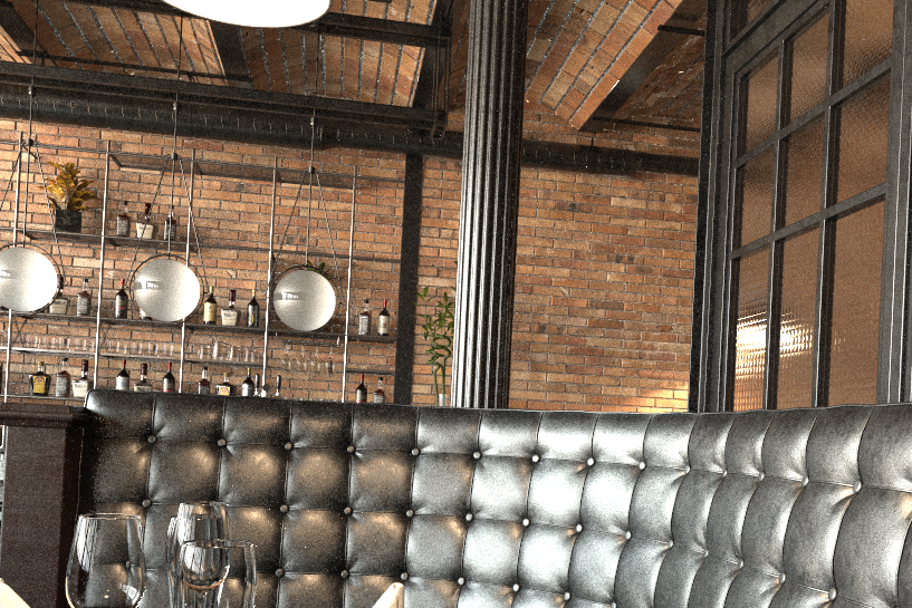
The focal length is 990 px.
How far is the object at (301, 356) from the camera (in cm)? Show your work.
Opposite edges: (301, 344), (303, 372)
Real size ~ 20.7 cm
Size in pixels = sqrt((303 - 301)**2 + (372 - 344)**2) = 28 px
Distance = focal length * real size / size in pixels = 990 * 20.7 / 28 = 731.9 cm
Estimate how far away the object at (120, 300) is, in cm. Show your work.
Opposite edges: (122, 286), (120, 319)
Real size ~ 23.6 cm
Size in pixels = sqrt((122 - 120)**2 + (319 - 286)**2) = 33 px
Distance = focal length * real size / size in pixels = 990 * 23.6 / 33 = 708.0 cm
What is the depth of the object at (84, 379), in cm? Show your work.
Opposite edges: (88, 362), (72, 395)
Real size ~ 26.4 cm
Size in pixels = sqrt((88 - 72)**2 + (395 - 362)**2) = 37 px
Distance = focal length * real size / size in pixels = 990 * 26.4 / 37 = 706.4 cm
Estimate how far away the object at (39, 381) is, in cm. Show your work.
Opposite edges: (40, 362), (40, 396)
Real size ~ 24.1 cm
Size in pixels = 396 - 362 = 34 px
Distance = focal length * real size / size in pixels = 990 * 24.1 / 34 = 701.7 cm
